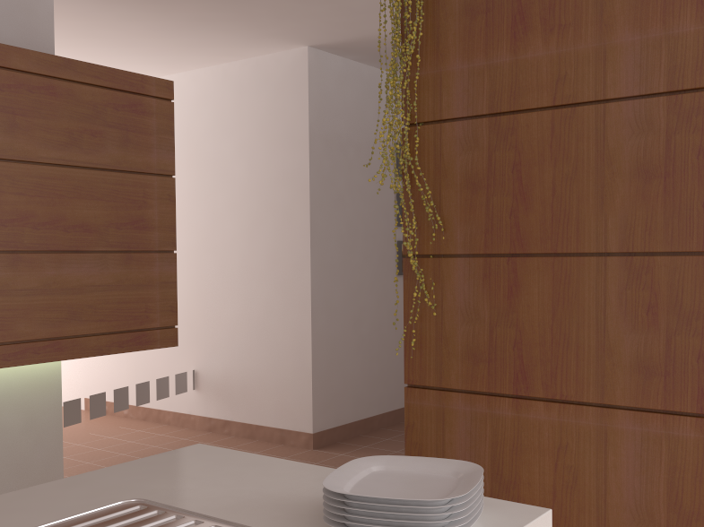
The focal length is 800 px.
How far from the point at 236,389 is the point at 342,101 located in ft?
6.67

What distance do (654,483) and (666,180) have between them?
77 cm

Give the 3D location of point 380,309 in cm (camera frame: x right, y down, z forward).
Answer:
(20, 32, 553)

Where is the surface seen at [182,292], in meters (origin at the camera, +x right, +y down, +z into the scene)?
(-1.19, 0.21, 5.68)

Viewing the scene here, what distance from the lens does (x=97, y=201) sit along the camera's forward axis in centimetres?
333

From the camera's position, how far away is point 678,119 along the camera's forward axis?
194 centimetres

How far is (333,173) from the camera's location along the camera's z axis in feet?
16.8

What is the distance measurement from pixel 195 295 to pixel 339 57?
74.8 inches

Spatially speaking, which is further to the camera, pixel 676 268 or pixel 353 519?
pixel 676 268

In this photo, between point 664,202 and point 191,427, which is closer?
point 664,202

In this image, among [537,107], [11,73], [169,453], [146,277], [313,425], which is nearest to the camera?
[169,453]

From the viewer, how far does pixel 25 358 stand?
3077mm

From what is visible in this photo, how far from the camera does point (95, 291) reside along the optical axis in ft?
10.9

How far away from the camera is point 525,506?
1252 mm

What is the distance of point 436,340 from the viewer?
7.80 feet

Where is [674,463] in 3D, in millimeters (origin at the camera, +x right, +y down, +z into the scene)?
(810, 503, 1951)

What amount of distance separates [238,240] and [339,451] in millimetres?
1539

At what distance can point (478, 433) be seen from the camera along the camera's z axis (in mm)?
2293

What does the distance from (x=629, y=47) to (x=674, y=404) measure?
92 cm

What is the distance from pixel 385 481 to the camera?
1212 mm

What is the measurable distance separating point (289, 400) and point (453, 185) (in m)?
3.03

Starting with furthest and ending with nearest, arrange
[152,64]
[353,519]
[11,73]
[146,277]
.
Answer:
[152,64], [146,277], [11,73], [353,519]

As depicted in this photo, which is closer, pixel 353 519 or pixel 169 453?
pixel 353 519
